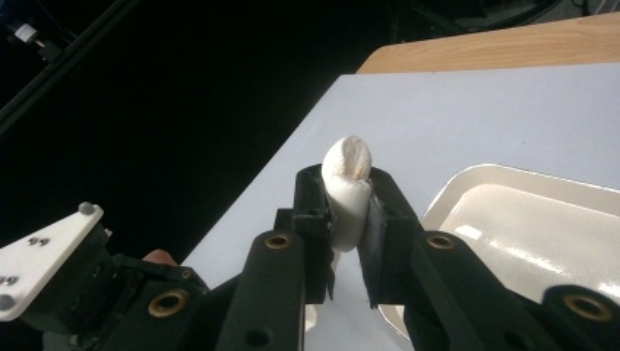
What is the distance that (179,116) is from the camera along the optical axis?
947mm

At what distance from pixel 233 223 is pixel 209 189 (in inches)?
23.03

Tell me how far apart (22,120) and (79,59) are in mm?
211

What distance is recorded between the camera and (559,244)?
0.21m

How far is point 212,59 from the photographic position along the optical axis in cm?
95.5

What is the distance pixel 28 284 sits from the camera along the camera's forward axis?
0.14m

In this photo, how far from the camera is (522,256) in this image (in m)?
0.22

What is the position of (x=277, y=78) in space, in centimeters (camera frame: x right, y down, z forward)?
(-10.8, -32.3, 105.9)

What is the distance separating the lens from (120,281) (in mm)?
192

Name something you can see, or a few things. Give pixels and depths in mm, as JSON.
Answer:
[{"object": "white marshmallow", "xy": [347, 192], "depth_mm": 89}, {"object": "white tray", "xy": [527, 220], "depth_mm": 229}, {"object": "table", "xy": [474, 122], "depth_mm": 317}]

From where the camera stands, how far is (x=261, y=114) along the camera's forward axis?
1.06 m

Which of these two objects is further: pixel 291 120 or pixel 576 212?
pixel 291 120

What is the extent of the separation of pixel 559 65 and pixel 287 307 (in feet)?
1.29

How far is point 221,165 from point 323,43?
1.854 ft

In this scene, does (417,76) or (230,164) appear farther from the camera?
(230,164)

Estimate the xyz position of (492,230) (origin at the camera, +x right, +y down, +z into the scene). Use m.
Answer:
(0.139, 0.042, 0.240)

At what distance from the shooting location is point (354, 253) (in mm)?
309

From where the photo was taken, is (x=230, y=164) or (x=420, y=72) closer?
(x=420, y=72)
